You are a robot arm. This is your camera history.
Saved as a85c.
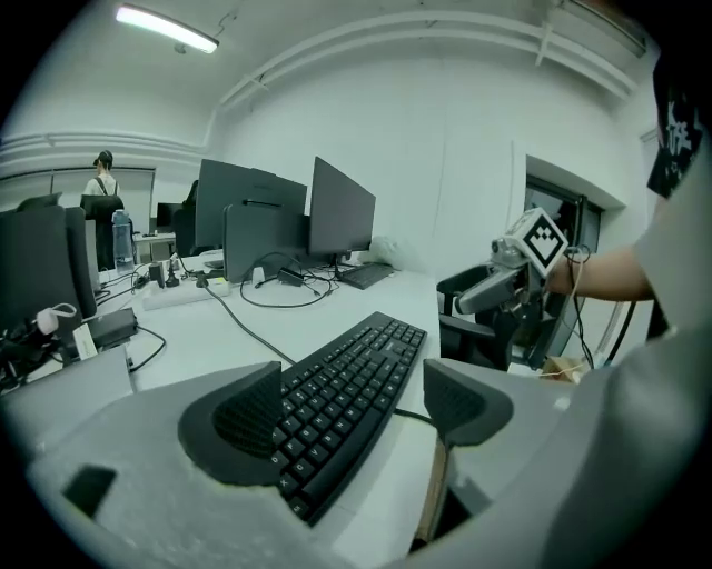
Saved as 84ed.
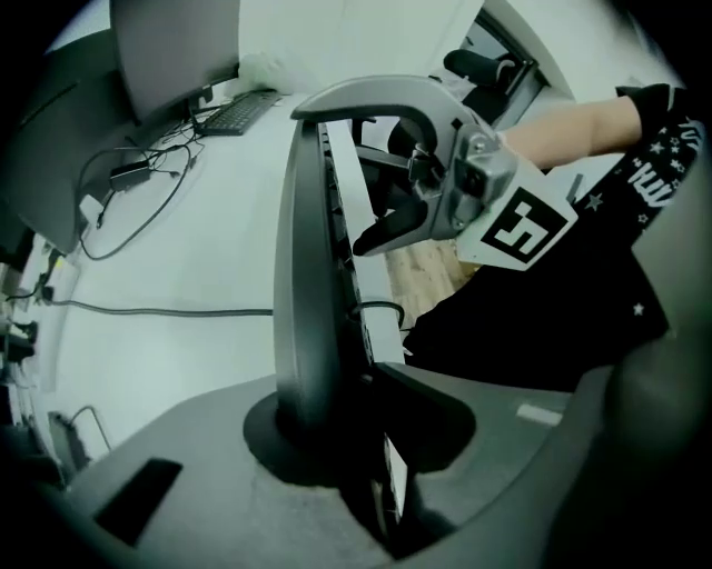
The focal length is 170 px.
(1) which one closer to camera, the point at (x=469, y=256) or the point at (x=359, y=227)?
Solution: The point at (x=469, y=256)
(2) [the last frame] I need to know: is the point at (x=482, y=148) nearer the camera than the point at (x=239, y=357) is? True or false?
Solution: True
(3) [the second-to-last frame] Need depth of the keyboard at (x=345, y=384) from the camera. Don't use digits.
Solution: Twenty centimetres
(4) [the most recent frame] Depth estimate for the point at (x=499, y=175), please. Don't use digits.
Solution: Seven centimetres
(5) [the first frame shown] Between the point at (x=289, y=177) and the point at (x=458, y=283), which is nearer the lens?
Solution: The point at (x=458, y=283)
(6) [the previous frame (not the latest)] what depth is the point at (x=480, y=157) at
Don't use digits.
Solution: Eighty-eight centimetres
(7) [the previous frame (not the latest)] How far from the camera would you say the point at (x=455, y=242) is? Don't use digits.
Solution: One hundred nine centimetres
